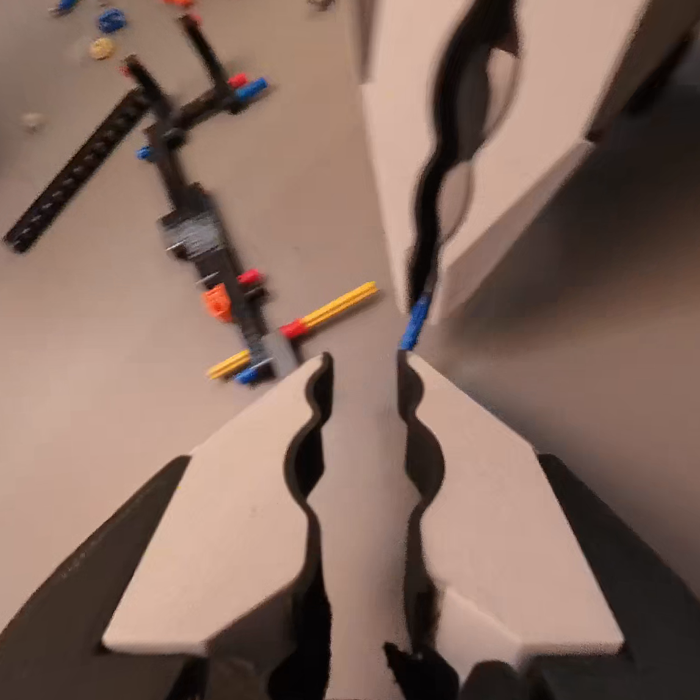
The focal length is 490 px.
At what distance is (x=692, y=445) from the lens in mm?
141

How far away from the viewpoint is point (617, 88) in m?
0.11

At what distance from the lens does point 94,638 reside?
6.0 centimetres

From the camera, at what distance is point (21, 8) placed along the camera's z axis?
347 mm

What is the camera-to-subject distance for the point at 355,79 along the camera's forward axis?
0.24 meters

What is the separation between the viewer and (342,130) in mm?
231

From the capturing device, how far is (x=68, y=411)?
0.690 ft

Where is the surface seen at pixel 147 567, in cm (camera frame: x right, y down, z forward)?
(-2.9, 3.3, 7.0)

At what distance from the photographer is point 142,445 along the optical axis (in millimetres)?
194

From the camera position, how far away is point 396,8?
132 mm

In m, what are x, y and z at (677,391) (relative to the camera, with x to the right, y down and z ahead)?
(0.103, 0.014, 0.149)

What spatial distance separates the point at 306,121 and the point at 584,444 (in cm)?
18.5

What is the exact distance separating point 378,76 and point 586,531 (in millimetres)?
122

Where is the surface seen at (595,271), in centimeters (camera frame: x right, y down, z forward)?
(8.6, -2.6, 17.2)
